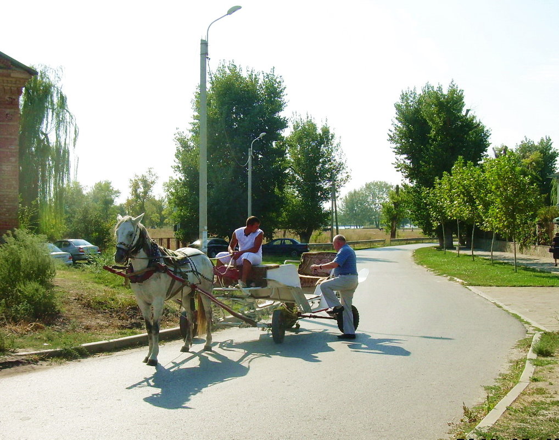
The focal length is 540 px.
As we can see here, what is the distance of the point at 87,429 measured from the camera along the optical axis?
203 inches

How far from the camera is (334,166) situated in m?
57.9

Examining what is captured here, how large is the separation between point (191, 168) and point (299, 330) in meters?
31.6

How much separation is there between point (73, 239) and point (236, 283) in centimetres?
2498

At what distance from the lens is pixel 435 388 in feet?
21.8

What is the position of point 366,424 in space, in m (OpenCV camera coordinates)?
(0.85, 2.00, 5.32)

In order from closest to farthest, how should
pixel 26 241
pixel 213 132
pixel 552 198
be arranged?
1. pixel 26 241
2. pixel 213 132
3. pixel 552 198

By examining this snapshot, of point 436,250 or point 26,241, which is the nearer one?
point 26,241

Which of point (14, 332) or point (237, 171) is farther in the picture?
point (237, 171)

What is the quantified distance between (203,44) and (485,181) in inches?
803

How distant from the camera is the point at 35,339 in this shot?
8852 mm

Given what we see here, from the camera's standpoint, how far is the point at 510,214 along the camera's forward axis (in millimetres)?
24406

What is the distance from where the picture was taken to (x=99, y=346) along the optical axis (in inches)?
349

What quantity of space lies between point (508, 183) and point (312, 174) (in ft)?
110

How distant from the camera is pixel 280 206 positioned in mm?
43344

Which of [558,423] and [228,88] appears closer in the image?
[558,423]

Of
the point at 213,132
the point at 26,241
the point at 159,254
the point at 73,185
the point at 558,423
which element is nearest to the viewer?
the point at 558,423

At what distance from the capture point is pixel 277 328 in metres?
9.44

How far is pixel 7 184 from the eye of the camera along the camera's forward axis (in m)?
15.4

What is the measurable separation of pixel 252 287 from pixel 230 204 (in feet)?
103

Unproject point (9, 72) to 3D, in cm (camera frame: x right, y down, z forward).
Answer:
(-742, -405, 1492)

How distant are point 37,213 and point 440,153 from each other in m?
30.8

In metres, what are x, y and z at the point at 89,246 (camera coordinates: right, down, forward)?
(-10.55, 1.49, 30.16)
